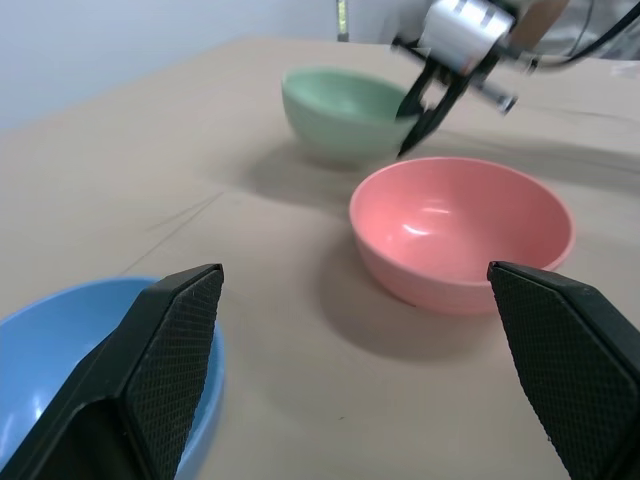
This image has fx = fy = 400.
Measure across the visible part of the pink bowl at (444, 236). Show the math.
True size ≈ 12.6 cm
Edges: (356, 236), (574, 236)
Size in pixels = 574 - 356 = 218 px
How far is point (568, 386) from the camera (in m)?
0.070
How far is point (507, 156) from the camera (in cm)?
41.6
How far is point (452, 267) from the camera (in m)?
0.278
